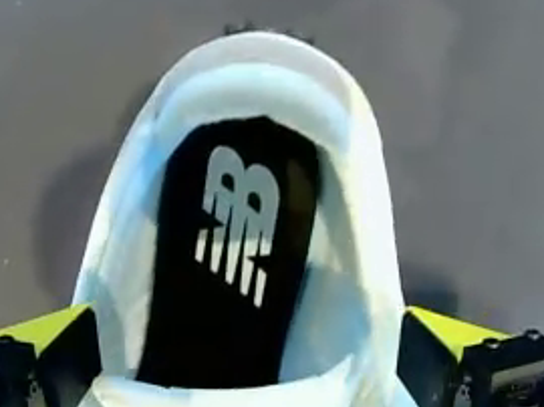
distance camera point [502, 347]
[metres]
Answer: ~0.076 metres
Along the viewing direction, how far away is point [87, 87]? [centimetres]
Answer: ~19.2 centimetres
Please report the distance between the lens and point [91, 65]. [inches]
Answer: ~7.5 inches
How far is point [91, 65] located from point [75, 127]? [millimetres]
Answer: ~33 millimetres
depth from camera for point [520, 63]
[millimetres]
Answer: ~214 millimetres
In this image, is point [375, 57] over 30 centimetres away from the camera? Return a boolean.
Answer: false
